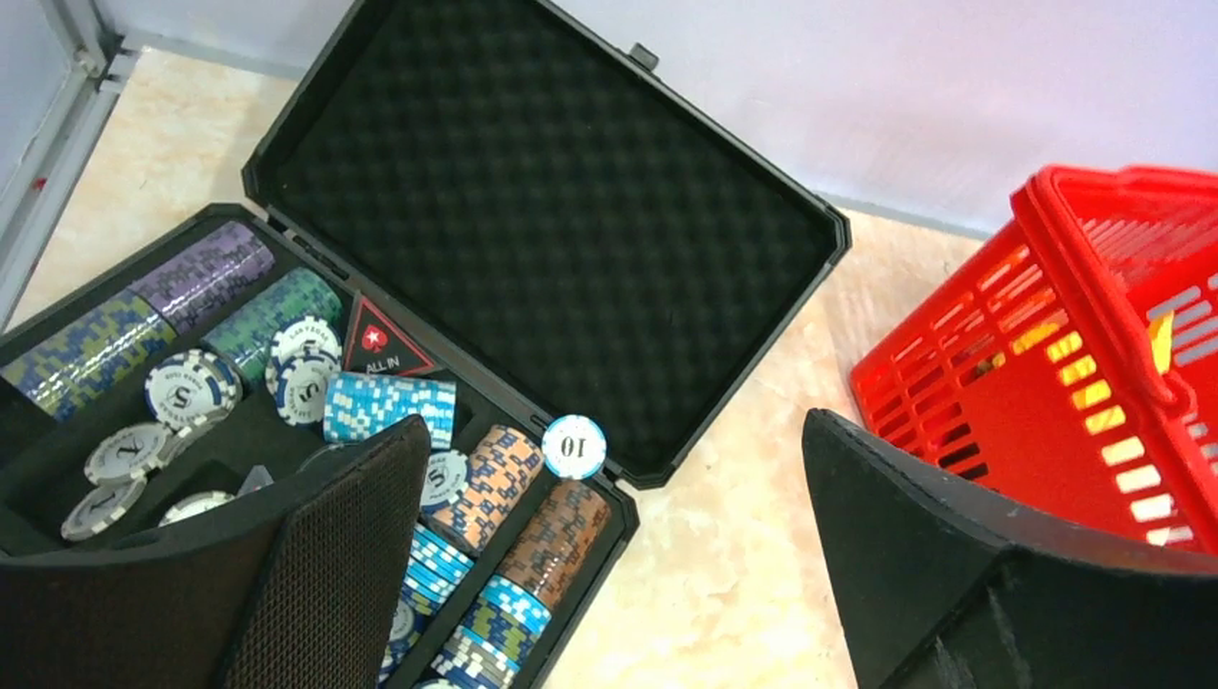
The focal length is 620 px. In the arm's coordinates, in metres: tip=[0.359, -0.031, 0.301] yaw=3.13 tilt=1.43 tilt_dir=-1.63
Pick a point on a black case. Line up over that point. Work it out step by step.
Black case: pixel (489, 175)
Where the gripper would land: (482, 589)
Offset right in the image ≈ -0.033 m
Offset up in the image ≈ 0.242 m
Image right, in the arm's axes = (cos(yaw), sin(yaw)) = (cos(3.13), sin(3.13)) = (-1.000, 0.012)
Image up, in the arm's axes = (-sin(yaw), cos(yaw)) = (-0.012, -1.000)
Move = offset right × image right + offset up × image up = -0.033 × (-1.000, 0.012) + 0.242 × (-0.012, -1.000) = (0.030, -0.242) m
Goal = tip + move = (0.359, -0.031) + (0.030, -0.242) = (0.389, -0.273) m
Length of the move = √(0.030² + (-0.242)²) = 0.244 m
Lined up already (within 0.02 m)? 0.244 ≥ 0.02, so no
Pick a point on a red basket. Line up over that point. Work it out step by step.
Red basket: pixel (1013, 386)
Where the gripper would land: (482, 589)
Offset right in the image ≈ 0.318 m
Offset up in the image ≈ 0.129 m
Image right, in the arm's axes = (cos(yaw), sin(yaw)) = (cos(3.13), sin(3.13)) = (-1.000, 0.012)
Image up, in the arm's axes = (-sin(yaw), cos(yaw)) = (-0.012, -1.000)
Move = offset right × image right + offset up × image up = 0.318 × (-1.000, 0.012) + 0.129 × (-0.012, -1.000) = (-0.320, -0.125) m
Goal = tip + move = (0.359, -0.031) + (-0.320, -0.125) = (0.039, -0.156) m
Length of the move = √((-0.320)² + (-0.125)²) = 0.344 m
Lined up already (within 0.02 m)? 0.344 ≥ 0.02, so no
